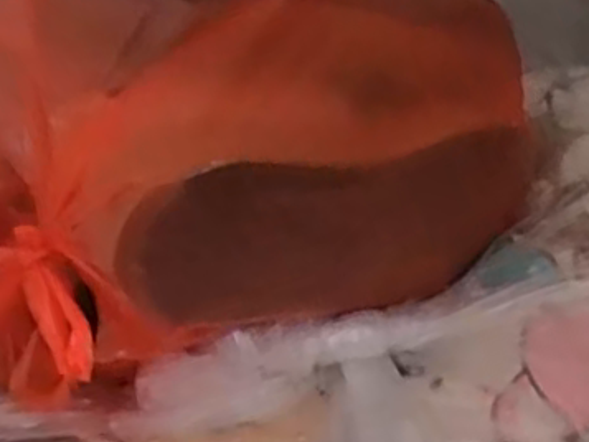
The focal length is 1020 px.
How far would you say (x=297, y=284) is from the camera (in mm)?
413

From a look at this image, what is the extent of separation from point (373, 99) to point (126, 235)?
133 mm

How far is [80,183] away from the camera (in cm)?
38.4

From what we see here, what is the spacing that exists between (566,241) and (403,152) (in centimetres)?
10.9

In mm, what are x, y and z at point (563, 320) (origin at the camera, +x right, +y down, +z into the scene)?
(115, 43, 440)

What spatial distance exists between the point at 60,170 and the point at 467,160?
175mm

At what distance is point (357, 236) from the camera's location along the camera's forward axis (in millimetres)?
417

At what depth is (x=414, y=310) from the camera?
1.525ft

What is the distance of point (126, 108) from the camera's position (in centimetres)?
38.8

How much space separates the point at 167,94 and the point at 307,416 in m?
0.145

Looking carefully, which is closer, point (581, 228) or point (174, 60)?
point (174, 60)

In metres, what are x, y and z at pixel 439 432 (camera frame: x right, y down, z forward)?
(0.060, 0.087, 0.417)

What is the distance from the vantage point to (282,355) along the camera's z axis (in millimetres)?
431

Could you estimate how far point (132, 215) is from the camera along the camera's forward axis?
0.351 m

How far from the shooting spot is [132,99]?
0.388m

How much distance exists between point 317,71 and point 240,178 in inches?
3.16

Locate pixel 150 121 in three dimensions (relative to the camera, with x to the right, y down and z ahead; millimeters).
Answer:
(-54, -38, 386)

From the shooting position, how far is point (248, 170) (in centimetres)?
36.2

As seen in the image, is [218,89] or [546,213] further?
[546,213]

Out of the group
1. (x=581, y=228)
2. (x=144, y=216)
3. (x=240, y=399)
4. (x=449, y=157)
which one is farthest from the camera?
(x=581, y=228)

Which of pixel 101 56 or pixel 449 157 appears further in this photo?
pixel 449 157

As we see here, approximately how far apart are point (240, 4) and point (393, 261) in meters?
0.126

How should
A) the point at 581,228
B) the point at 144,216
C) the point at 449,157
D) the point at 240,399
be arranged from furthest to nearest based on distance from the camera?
the point at 581,228
the point at 449,157
the point at 240,399
the point at 144,216
